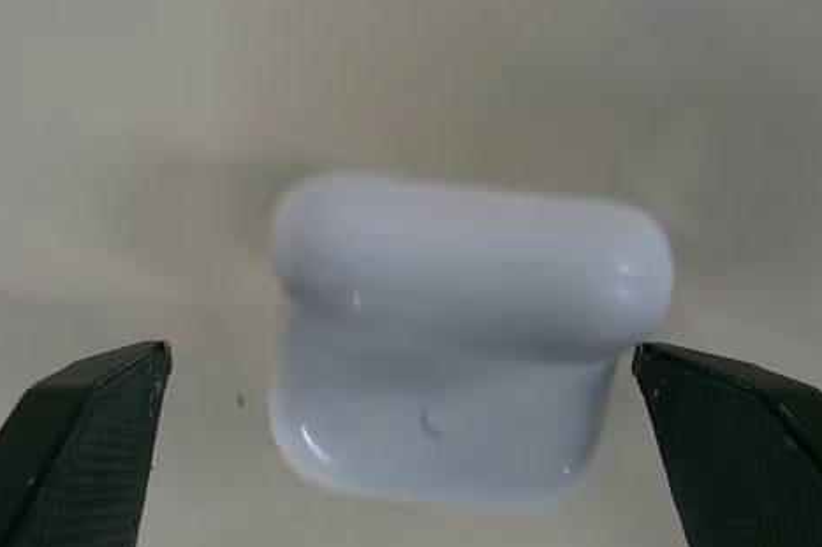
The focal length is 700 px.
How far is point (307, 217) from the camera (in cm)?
9.6
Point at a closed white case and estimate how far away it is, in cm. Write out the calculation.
Location: (463, 340)
Edge pixels: (279, 327), (619, 361)
Span in the image = sqrt((619 - 279)^2 + (361 - 327)^2) = 342 px
Real span: about 4.8 cm
Depth = focal length * real span / span in the image = 700 * 4.8 / 342 = 9.8 cm
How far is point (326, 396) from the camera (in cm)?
10.1
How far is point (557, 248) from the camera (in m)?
0.091
